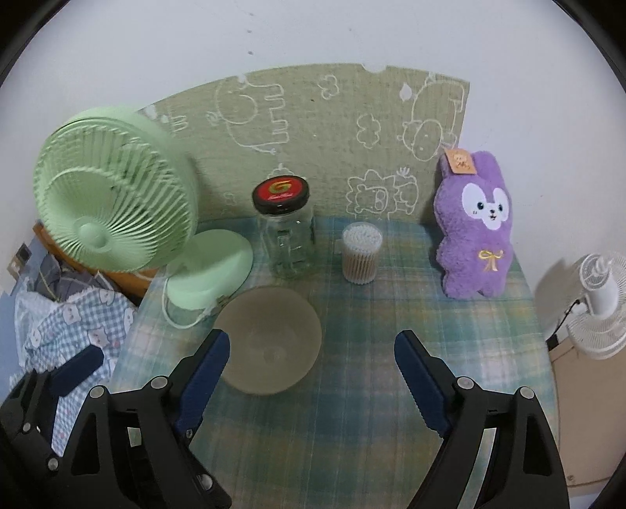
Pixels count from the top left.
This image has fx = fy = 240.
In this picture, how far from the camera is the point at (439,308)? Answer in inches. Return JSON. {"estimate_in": 12.2}
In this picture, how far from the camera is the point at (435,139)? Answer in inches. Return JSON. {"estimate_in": 11.3}
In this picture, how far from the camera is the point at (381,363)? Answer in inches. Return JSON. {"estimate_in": 10.8}
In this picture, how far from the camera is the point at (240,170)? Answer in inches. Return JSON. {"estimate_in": 14.8}
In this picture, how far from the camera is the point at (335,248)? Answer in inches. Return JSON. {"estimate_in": 15.7}
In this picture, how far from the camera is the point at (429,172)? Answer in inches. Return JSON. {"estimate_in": 13.1}
